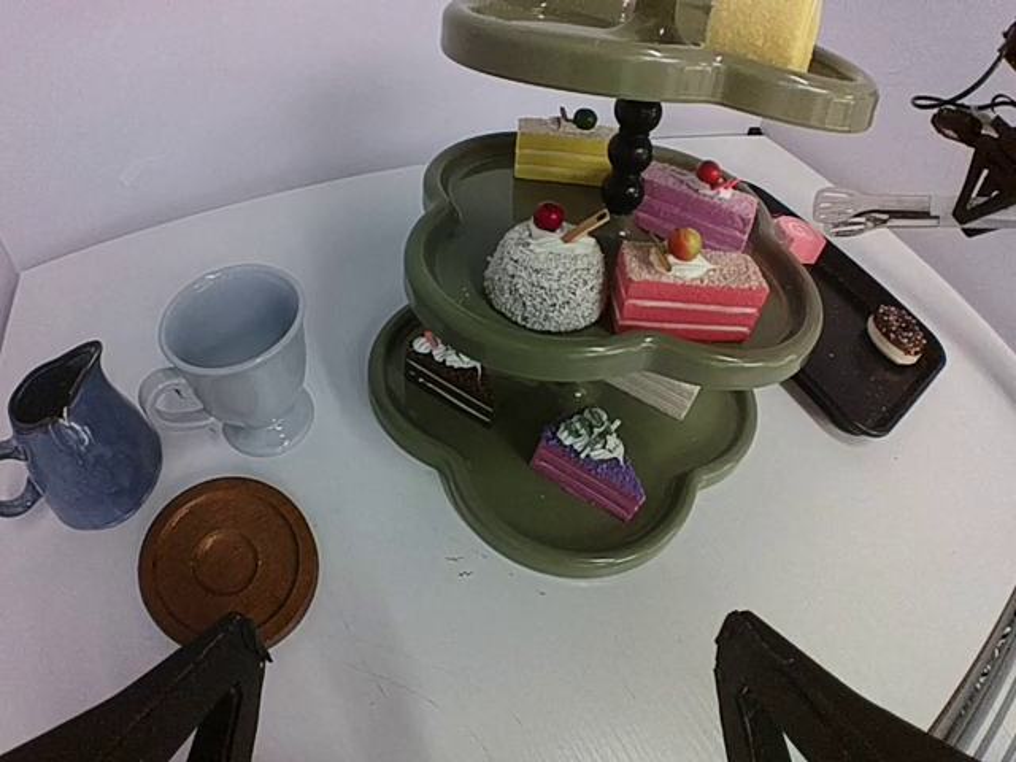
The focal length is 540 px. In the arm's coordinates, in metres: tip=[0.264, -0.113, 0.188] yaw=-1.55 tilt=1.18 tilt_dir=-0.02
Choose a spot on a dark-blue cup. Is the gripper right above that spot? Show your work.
Dark-blue cup: at (89, 451)
Spot straight below the gripper: (452, 726)
Offset right in the image ≈ -0.219 m
Offset up in the image ≈ 0.109 m
Image right, in the arm's axes = (cos(yaw), sin(yaw)) = (cos(-1.55), sin(-1.55)) = (0.021, -1.000)
Image up, in the arm's axes = (-sin(yaw), cos(yaw)) = (1.000, 0.021)
Move = offset right × image right + offset up × image up = -0.219 × (0.021, -1.000) + 0.109 × (1.000, 0.021) = (0.104, 0.221) m
Goal = tip + move = (0.264, -0.113) + (0.104, 0.221) = (0.368, 0.108) m
Distance to move = √(0.104² + 0.221²) = 0.244 m
Lined up (within 0.02 m)? 0.244 ≥ 0.02, so no
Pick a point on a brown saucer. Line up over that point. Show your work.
Brown saucer: at (230, 546)
Spot straight below the gripper: (452, 726)
Offset right in the image ≈ -0.132 m
Offset up in the image ≈ 0.086 m
Image right, in the arm's axes = (cos(yaw), sin(yaw)) = (cos(-1.55), sin(-1.55)) = (0.021, -1.000)
Image up, in the arm's axes = (-sin(yaw), cos(yaw)) = (1.000, 0.021)
Move = offset right × image right + offset up × image up = -0.132 × (0.021, -1.000) + 0.086 × (1.000, 0.021) = (0.083, 0.134) m
Goal = tip + move = (0.264, -0.113) + (0.083, 0.134) = (0.347, 0.021) m
Distance to move = √(0.083² + 0.134²) = 0.158 m
Lined up before the move (within 0.02 m)? 0.158 ≥ 0.02, so no
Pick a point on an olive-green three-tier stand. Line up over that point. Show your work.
Olive-green three-tier stand: at (637, 54)
Spot straight below the gripper: (452, 726)
Offset right in the image ≈ 0.036 m
Offset up in the image ≈ 0.139 m
Image right, in the arm's axes = (cos(yaw), sin(yaw)) = (cos(-1.55), sin(-1.55)) = (0.021, -1.000)
Image up, in the arm's axes = (-sin(yaw), cos(yaw)) = (1.000, 0.021)
Move = offset right × image right + offset up × image up = 0.036 × (0.021, -1.000) + 0.139 × (1.000, 0.021) = (0.140, -0.033) m
Goal = tip + move = (0.264, -0.113) + (0.140, -0.033) = (0.404, -0.146) m
Distance to move = √(0.140² + (-0.033)²) = 0.144 m
Lined up before the move (within 0.02 m)? 0.144 ≥ 0.02, so no
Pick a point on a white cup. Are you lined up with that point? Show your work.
White cup: at (230, 329)
Spot straight below the gripper: (452, 726)
Offset right in the image ≈ -0.153 m
Offset up in the image ≈ 0.205 m
Image right, in the arm's axes = (cos(yaw), sin(yaw)) = (cos(-1.55), sin(-1.55)) = (0.021, -1.000)
Image up, in the arm's axes = (-sin(yaw), cos(yaw)) = (1.000, 0.021)
Move = offset right × image right + offset up × image up = -0.153 × (0.021, -1.000) + 0.205 × (1.000, 0.021) = (0.202, 0.157) m
Goal = tip + move = (0.264, -0.113) + (0.202, 0.157) = (0.466, 0.044) m
Distance to move = √(0.202² + 0.157²) = 0.256 m
Lined up (within 0.02 m)? 0.256 ≥ 0.02, so no
